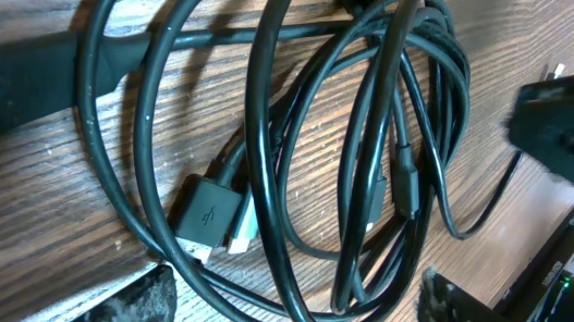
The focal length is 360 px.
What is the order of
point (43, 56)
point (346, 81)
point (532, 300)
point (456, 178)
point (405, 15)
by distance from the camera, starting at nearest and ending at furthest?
point (43, 56)
point (405, 15)
point (346, 81)
point (456, 178)
point (532, 300)

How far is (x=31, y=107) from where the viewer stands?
75 mm

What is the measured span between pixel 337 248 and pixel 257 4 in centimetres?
10.5

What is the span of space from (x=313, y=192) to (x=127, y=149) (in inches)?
2.76

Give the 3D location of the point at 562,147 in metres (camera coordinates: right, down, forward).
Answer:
(0.097, -0.005, 0.119)

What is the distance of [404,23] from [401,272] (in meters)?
0.121

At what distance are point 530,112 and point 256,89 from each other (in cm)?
10.4

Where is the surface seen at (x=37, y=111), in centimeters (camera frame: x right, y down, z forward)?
(-5.2, -1.0, 7.6)

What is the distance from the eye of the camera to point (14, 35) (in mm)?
72

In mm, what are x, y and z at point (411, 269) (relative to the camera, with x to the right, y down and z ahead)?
(61, 53, 169)

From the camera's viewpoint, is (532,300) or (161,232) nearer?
(161,232)

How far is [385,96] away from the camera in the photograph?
3.42 inches

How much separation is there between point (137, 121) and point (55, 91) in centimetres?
1.8

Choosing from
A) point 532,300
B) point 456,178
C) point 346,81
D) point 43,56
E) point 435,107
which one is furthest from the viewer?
point 532,300

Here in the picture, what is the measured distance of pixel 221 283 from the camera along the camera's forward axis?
0.386ft

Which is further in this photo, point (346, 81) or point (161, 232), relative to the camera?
point (346, 81)

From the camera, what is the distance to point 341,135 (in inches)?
5.43

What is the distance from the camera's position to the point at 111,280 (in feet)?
0.323

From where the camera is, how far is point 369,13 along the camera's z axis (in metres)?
0.115

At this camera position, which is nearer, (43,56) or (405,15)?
(43,56)

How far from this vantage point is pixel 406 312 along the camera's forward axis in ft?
0.728

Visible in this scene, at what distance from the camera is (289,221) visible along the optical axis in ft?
0.406
